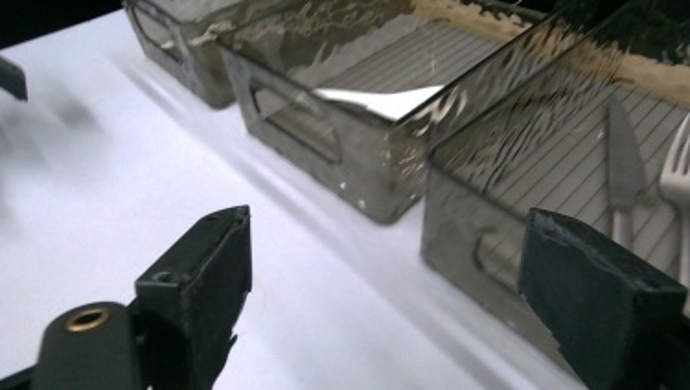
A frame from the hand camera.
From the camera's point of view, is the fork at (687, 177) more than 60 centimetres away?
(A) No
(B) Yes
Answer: A
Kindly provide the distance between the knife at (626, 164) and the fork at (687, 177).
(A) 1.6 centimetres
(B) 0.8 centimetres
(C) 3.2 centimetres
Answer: C
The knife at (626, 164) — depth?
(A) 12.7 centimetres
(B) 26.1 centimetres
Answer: B
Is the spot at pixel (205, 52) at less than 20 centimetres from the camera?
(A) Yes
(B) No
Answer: B
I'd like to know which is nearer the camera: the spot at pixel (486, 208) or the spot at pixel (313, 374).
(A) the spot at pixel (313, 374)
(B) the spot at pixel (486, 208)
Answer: B
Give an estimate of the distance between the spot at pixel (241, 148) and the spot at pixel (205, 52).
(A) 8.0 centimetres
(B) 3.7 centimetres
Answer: A
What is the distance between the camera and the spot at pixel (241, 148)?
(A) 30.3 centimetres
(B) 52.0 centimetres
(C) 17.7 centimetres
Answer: A
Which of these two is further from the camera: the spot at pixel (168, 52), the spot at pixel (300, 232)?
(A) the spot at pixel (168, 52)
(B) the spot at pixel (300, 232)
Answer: A
